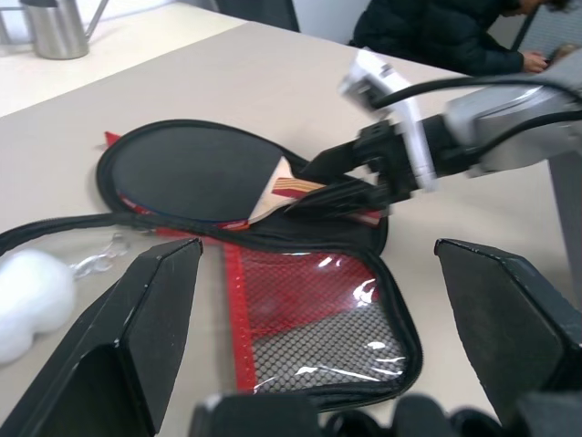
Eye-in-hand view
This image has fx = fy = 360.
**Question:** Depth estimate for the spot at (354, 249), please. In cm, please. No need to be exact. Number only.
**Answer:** 27

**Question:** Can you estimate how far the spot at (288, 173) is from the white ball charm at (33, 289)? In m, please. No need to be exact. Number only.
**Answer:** 0.22

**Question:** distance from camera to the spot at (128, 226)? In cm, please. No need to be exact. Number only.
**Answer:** 28

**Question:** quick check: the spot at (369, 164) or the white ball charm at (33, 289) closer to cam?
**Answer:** white ball charm at (33, 289)

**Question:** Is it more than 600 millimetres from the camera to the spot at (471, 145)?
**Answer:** no

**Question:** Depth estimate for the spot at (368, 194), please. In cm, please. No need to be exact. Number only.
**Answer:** 27

